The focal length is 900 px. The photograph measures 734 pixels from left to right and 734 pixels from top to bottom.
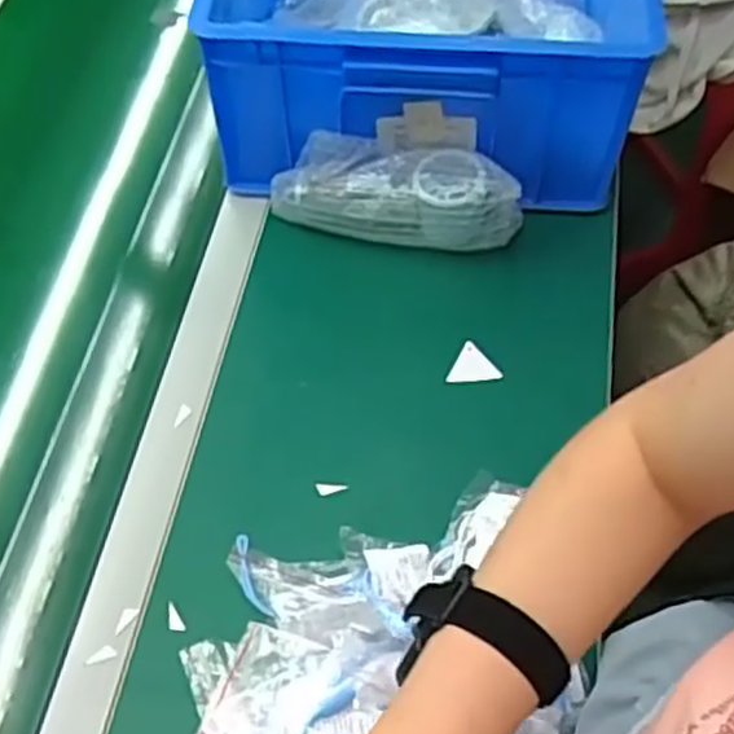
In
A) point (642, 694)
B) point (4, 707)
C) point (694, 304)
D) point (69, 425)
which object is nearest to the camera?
point (642, 694)

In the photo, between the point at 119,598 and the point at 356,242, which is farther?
the point at 356,242

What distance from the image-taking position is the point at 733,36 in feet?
3.730

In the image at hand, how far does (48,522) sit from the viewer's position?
0.620 metres

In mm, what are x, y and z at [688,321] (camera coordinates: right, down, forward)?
(382, -51, 1087)

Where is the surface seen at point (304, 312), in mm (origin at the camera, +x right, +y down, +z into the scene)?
(-49, -41, 705)

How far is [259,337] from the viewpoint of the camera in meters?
0.691

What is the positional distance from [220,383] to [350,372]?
3.91 inches

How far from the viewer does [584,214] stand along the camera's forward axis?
77.6 centimetres

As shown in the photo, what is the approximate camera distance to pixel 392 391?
0.692 m

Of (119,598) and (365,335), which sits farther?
(365,335)

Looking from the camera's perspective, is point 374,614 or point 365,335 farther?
point 365,335

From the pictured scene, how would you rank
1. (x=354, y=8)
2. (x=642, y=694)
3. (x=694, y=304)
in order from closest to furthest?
(x=642, y=694) → (x=354, y=8) → (x=694, y=304)

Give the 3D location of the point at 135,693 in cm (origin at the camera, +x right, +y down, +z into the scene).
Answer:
(-14.9, 21.0, 55.6)

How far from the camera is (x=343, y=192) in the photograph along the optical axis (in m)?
0.739

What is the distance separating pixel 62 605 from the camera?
602mm

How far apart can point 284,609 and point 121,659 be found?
0.110 meters

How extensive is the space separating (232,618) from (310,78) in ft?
1.314

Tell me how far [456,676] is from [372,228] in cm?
44.5

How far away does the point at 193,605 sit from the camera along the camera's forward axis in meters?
0.585

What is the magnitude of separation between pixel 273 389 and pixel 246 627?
188 mm

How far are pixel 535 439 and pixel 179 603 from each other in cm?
29.1

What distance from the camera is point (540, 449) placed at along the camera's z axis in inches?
26.79
